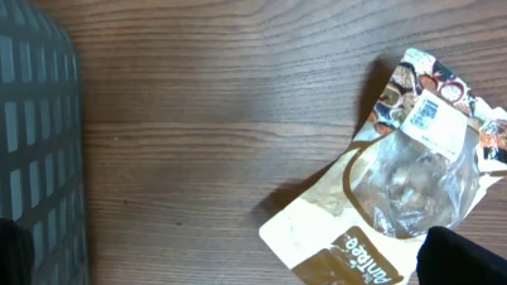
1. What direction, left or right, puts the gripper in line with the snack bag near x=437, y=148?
Hmm, right.
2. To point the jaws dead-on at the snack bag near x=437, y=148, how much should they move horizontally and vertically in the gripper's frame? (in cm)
It's 17.2 cm right and 10.5 cm down.
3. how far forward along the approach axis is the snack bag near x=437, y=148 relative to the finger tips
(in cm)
20.4 cm ahead.
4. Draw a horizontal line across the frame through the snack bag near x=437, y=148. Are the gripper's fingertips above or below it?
In the frame, the gripper's fingertips are below the snack bag near x=437, y=148.
